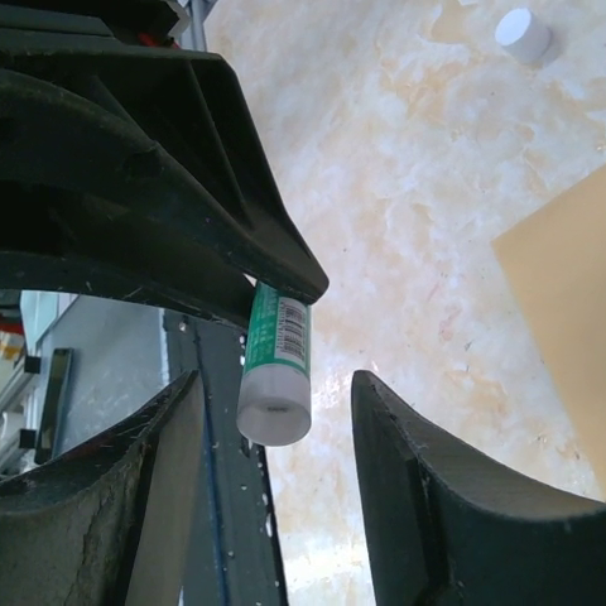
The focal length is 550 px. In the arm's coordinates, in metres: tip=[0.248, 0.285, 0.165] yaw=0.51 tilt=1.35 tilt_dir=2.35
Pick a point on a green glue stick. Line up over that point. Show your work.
Green glue stick: at (274, 388)
Where the gripper would land: (277, 382)
Offset right in the image ≈ 0.006 m
Offset up in the image ≈ -0.003 m
Image right, in the arm's axes = (cos(yaw), sin(yaw)) = (cos(0.51), sin(0.51)) = (0.873, 0.488)
Image up, in the arm's axes = (-sin(yaw), cos(yaw)) = (-0.488, 0.873)
Move = offset right × image right + offset up × image up = 0.006 × (0.873, 0.488) + (-0.003) × (-0.488, 0.873) = (0.007, 0.000) m
New position = tip + move = (0.248, 0.285) + (0.007, 0.000) = (0.255, 0.285) m
Distance to move = √(0.007² + 0.000²) = 0.007 m
Lined up already (within 0.02 m)? 0.007 < 0.02, so yes
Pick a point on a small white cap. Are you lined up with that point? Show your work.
Small white cap: at (524, 34)
Where the gripper would land: (277, 382)
Offset right in the image ≈ 0.036 m
Offset up in the image ≈ 0.189 m
Image right, in the arm's axes = (cos(yaw), sin(yaw)) = (cos(0.51), sin(0.51)) = (0.873, 0.488)
Image up, in the arm's axes = (-sin(yaw), cos(yaw)) = (-0.488, 0.873)
Move = offset right × image right + offset up × image up = 0.036 × (0.873, 0.488) + 0.189 × (-0.488, 0.873) = (-0.061, 0.183) m
New position = tip + move = (0.248, 0.285) + (-0.061, 0.183) = (0.187, 0.468) m
Distance to move = √((-0.061)² + 0.183²) = 0.193 m
Lined up (within 0.02 m)? 0.193 ≥ 0.02, so no
